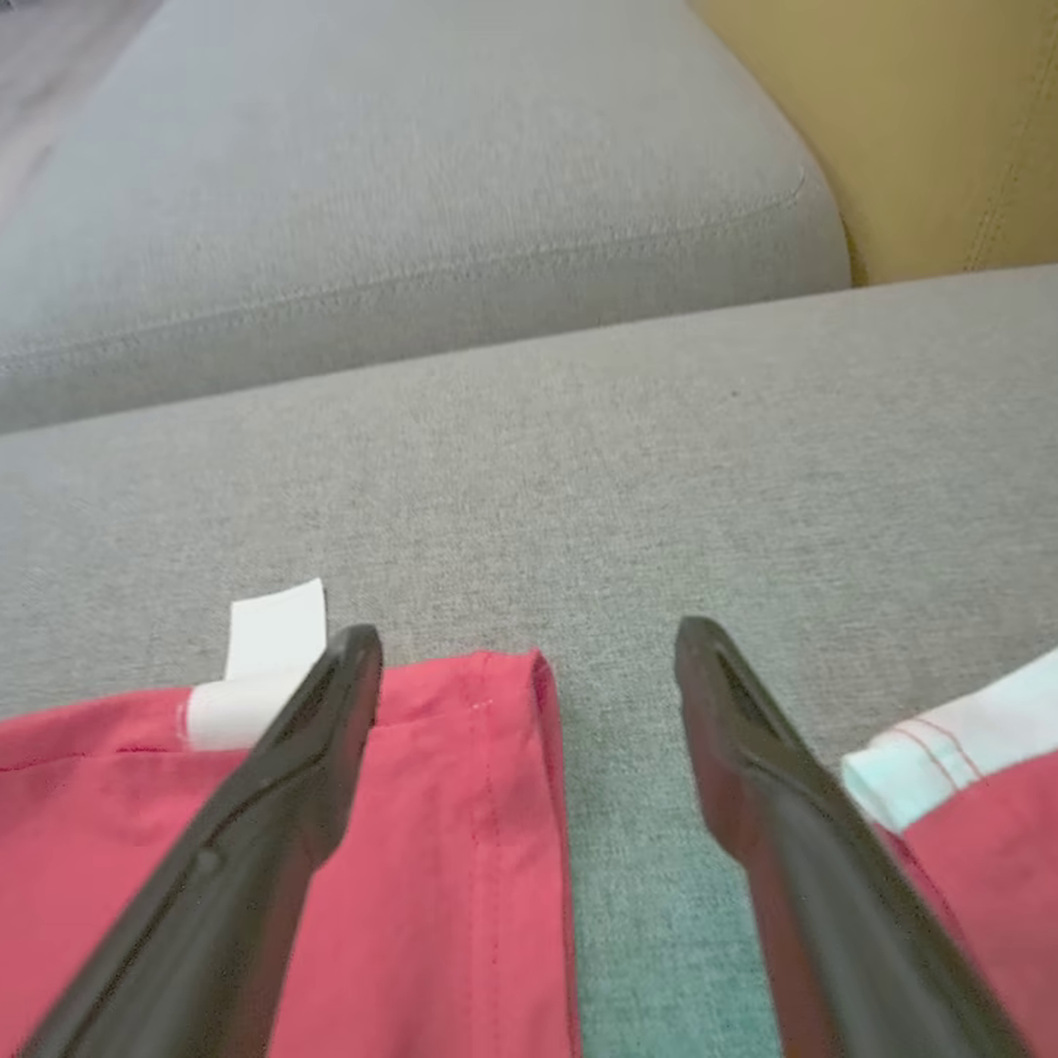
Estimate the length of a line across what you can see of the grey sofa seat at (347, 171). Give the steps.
Real size: about 48.6 cm
Opposite edges: (3, 231), (768, 98)
Size in pixels = sqrt((768 - 3)^2 + (231 - 98)^2) = 776 px
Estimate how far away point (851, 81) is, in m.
0.41
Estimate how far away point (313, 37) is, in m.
0.54
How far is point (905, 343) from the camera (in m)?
0.25
